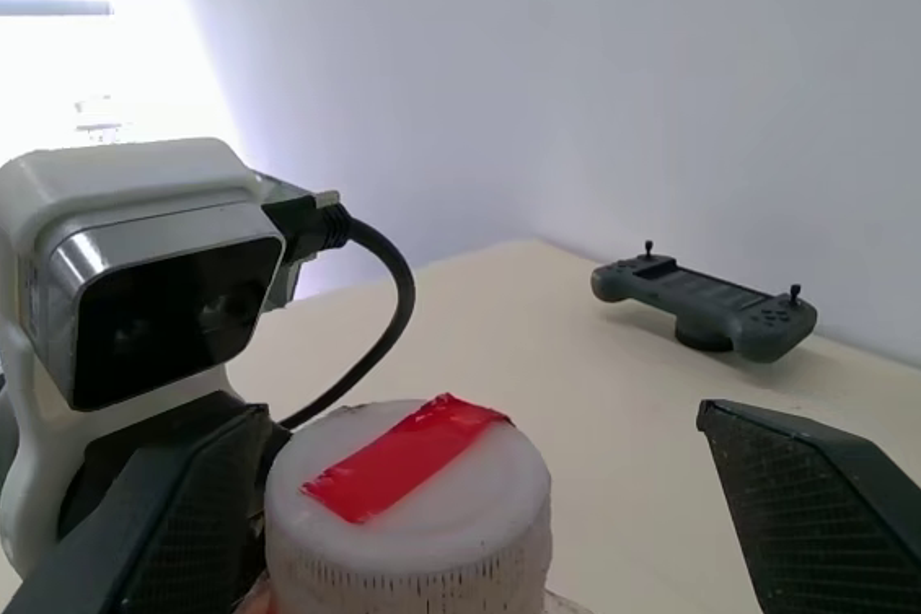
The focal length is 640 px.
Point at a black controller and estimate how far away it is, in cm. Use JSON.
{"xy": [724, 315], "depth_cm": 56.1}
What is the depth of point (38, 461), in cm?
14.2
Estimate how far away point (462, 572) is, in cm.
8.1
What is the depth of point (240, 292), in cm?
12.9
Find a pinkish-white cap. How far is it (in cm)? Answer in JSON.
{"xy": [408, 603], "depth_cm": 8.2}
